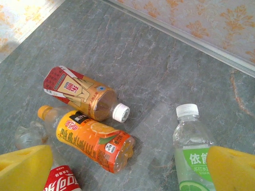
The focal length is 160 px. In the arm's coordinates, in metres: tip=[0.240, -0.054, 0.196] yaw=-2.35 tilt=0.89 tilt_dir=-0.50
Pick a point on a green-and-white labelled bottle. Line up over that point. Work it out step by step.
Green-and-white labelled bottle: at (193, 159)
Where the gripper would land: (166, 156)
Error right in the image ≈ 0.040 m
Error up in the image ≈ -0.004 m
Image right, in the arm's axes = (cos(yaw), sin(yaw)) = (cos(-2.35), sin(-2.35)) = (-0.703, -0.711)
Image up, in the arm's axes = (-sin(yaw), cos(yaw)) = (0.711, -0.703)
Move = error right × image right + error up × image up = 0.040 × (-0.703, -0.711) + (-0.004) × (0.711, -0.703) = (-0.031, -0.026) m
Goal = tip + move = (0.240, -0.054) + (-0.031, -0.026) = (0.209, -0.080) m
Length of the move = √((-0.031)² + (-0.026)²) = 0.040 m
Lined up to begin with (within 0.02 m)? 0.040 ≥ 0.02, so no
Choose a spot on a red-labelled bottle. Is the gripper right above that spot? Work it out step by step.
Red-labelled bottle: at (61, 181)
Where the gripper would land: (166, 156)
Error right in the image ≈ -0.158 m
Error up in the image ≈ -0.036 m
Image right, in the arm's axes = (cos(yaw), sin(yaw)) = (cos(-2.35), sin(-2.35)) = (-0.703, -0.711)
Image up, in the arm's axes = (-sin(yaw), cos(yaw)) = (0.711, -0.703)
Move = error right × image right + error up × image up = -0.158 × (-0.703, -0.711) + (-0.036) × (0.711, -0.703) = (0.085, 0.138) m
Goal = tip + move = (0.240, -0.054) + (0.085, 0.138) = (0.325, 0.084) m
Length of the move = √(0.085² + 0.138²) = 0.162 m
Lined up (within 0.02 m)? 0.162 ≥ 0.02, so no
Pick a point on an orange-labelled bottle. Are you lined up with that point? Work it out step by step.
Orange-labelled bottle: at (93, 141)
Where the gripper would land: (166, 156)
Error right in the image ≈ -0.098 m
Error up in the image ≈ 0.021 m
Image right, in the arm's axes = (cos(yaw), sin(yaw)) = (cos(-2.35), sin(-2.35)) = (-0.703, -0.711)
Image up, in the arm's axes = (-sin(yaw), cos(yaw)) = (0.711, -0.703)
Move = error right × image right + error up × image up = -0.098 × (-0.703, -0.711) + 0.021 × (0.711, -0.703) = (0.084, 0.055) m
Goal = tip + move = (0.240, -0.054) + (0.084, 0.055) = (0.324, 0.001) m
Length of the move = √(0.084² + 0.055²) = 0.100 m
Lined up (within 0.02 m)? 0.100 ≥ 0.02, so no
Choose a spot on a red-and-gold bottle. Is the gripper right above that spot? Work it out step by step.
Red-and-gold bottle: at (82, 93)
Where the gripper would land: (166, 156)
Error right in the image ≈ -0.127 m
Error up in the image ≈ 0.103 m
Image right, in the arm's axes = (cos(yaw), sin(yaw)) = (cos(-2.35), sin(-2.35)) = (-0.703, -0.711)
Image up, in the arm's axes = (-sin(yaw), cos(yaw)) = (0.711, -0.703)
Move = error right × image right + error up × image up = -0.127 × (-0.703, -0.711) + 0.103 × (0.711, -0.703) = (0.163, 0.018) m
Goal = tip + move = (0.240, -0.054) + (0.163, 0.018) = (0.403, -0.036) m
Length of the move = √(0.163² + 0.018²) = 0.164 m
Lined up (within 0.02 m)? 0.164 ≥ 0.02, so no
